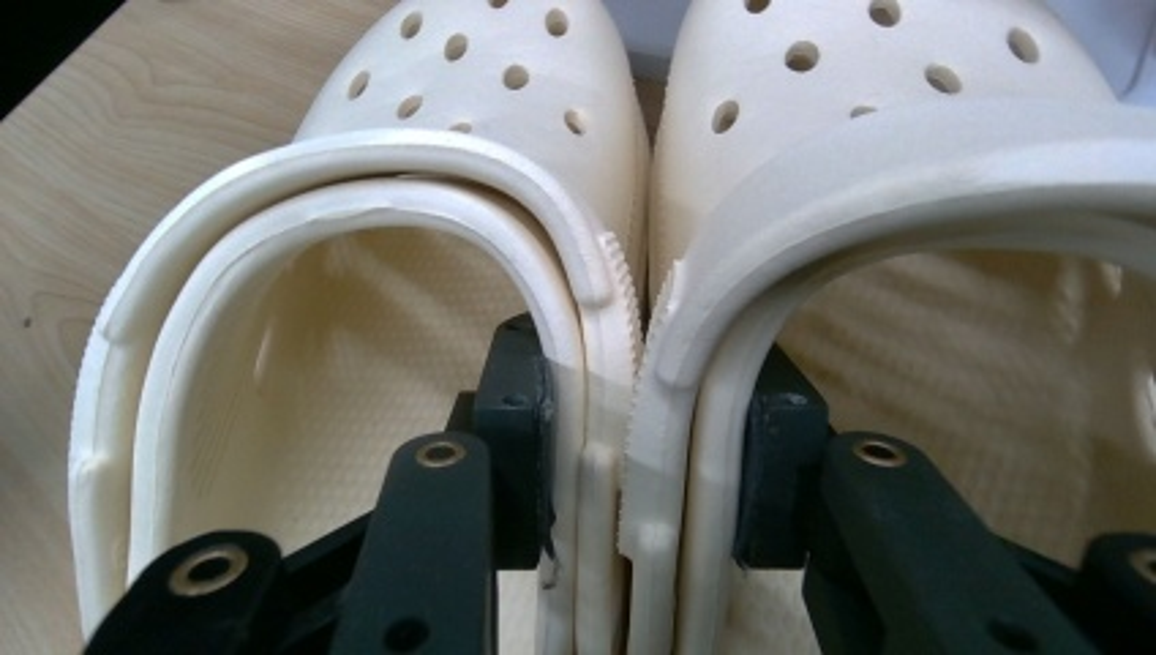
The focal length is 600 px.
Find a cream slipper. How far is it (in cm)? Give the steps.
Location: (464, 143)
Endpoints: (105, 306), (636, 328)
Size in pixels = √((636 - 105)² + (328 - 306)²) = 531 px
Physical size ≈ 7.9 cm
Distance from the camera = focal length × physical size / size in pixels = 600 × 7.9 / 531 = 8.9 cm
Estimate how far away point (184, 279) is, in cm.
8.9
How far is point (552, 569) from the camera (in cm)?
8.8
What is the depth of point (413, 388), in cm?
18.2
